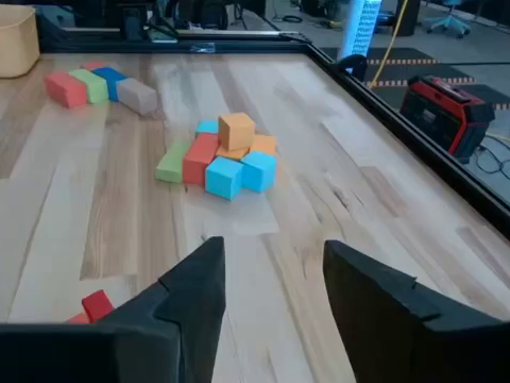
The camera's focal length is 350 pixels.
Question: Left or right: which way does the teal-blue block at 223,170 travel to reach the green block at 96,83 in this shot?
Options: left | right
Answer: left

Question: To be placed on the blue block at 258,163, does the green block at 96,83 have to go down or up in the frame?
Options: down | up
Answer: down

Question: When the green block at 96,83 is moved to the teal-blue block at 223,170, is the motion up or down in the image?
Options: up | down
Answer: down

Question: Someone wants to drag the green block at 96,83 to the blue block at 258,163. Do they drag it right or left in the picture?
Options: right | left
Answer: right

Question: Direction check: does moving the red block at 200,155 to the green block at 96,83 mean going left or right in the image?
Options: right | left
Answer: left

